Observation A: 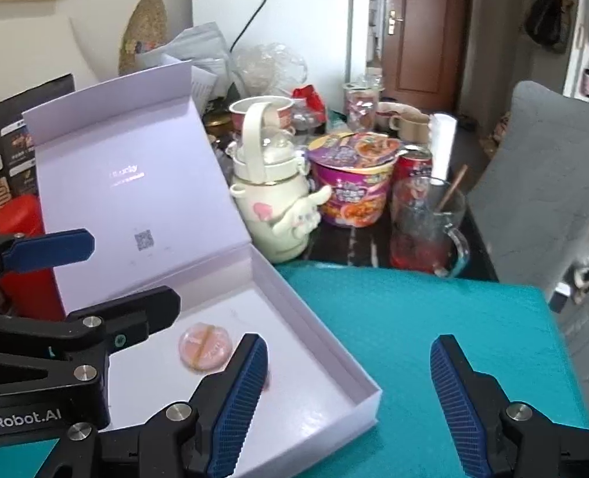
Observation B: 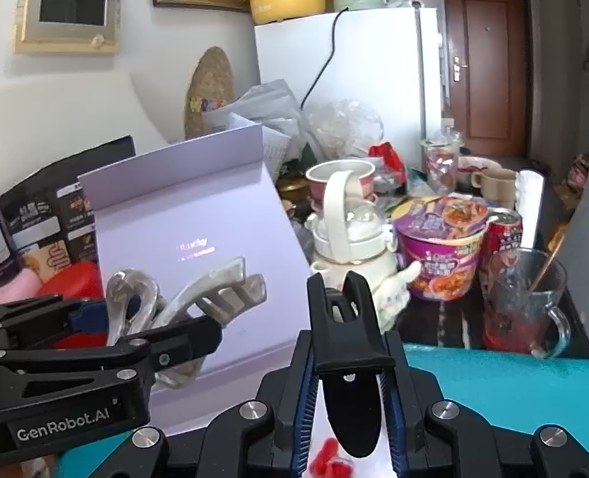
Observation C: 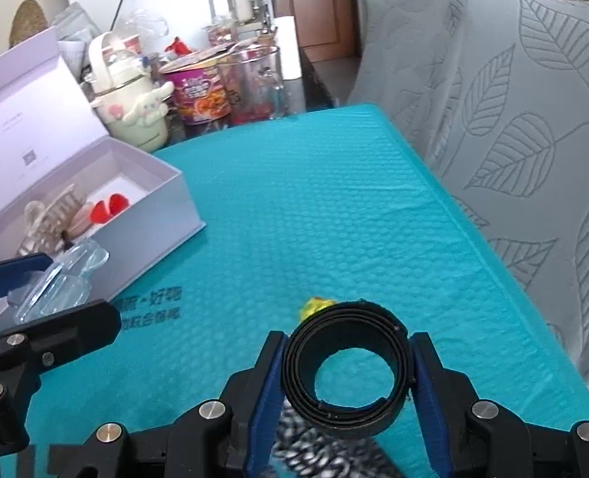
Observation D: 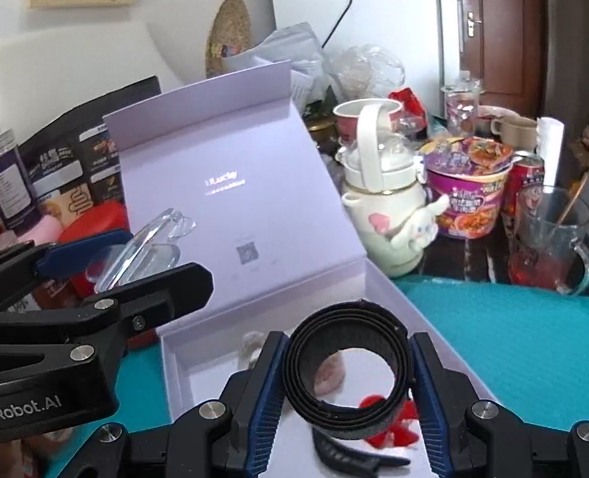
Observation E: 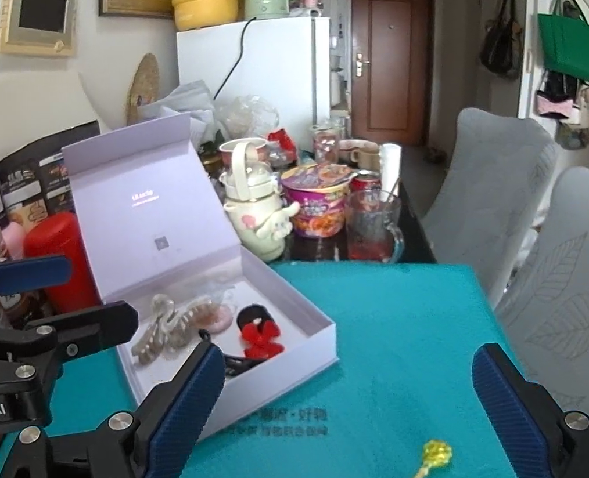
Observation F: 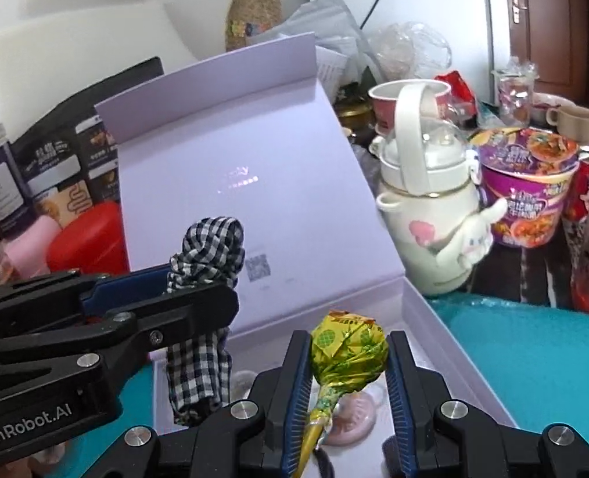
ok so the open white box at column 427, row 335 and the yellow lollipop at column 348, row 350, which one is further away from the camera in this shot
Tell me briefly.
That would be the open white box.

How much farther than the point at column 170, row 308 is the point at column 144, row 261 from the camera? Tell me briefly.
Around 16.9 centimeters, I think.

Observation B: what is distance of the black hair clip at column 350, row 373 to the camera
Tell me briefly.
Approximately 9.4 centimeters.

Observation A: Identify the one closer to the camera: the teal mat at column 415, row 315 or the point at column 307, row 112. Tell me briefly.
The teal mat at column 415, row 315 sits closer.

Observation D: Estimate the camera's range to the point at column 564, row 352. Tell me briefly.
The depth is 25.1 centimeters.

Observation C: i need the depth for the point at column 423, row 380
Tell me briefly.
Depth: 8.5 centimeters.

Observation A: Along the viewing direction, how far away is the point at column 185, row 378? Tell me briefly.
Close to 31.9 centimeters.

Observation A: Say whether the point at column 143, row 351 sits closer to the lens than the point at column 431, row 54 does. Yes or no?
yes

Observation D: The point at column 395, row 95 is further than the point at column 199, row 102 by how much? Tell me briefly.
My estimate is 39.4 centimeters.

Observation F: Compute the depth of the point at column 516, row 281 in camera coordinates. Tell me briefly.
That's 31.8 centimeters.

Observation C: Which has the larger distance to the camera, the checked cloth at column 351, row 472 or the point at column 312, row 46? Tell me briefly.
The point at column 312, row 46, I'd say.

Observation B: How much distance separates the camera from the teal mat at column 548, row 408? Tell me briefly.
About 24.5 centimeters.

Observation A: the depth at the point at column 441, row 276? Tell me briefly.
About 38.8 centimeters.

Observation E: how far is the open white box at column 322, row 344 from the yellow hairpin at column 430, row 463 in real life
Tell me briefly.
That's roughly 16.9 centimeters.

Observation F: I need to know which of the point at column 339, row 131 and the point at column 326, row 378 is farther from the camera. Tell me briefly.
That's the point at column 339, row 131.

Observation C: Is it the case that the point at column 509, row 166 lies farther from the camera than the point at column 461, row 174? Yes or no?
no

